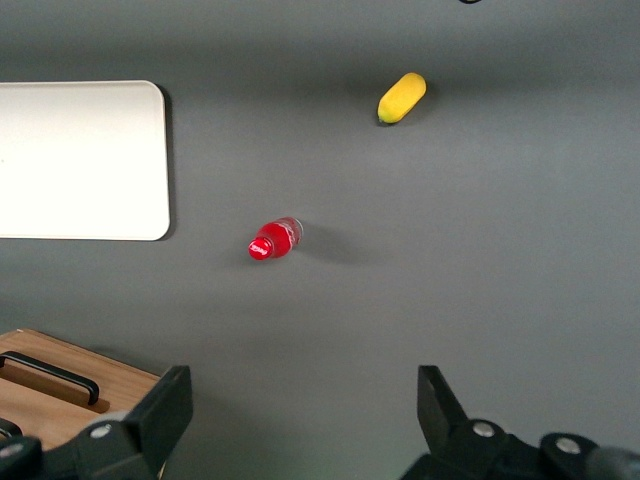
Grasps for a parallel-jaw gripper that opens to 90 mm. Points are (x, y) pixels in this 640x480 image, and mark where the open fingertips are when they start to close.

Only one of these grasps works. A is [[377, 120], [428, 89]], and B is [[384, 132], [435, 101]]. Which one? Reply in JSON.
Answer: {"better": "A", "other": "slips"}

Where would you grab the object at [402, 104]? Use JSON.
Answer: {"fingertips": [[386, 86], [414, 115]]}

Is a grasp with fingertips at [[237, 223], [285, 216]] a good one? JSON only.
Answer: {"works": false, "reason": "misses"}

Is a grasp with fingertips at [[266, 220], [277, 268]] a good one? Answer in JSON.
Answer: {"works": true}

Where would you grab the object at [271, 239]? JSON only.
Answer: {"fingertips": [[258, 227], [279, 259]]}

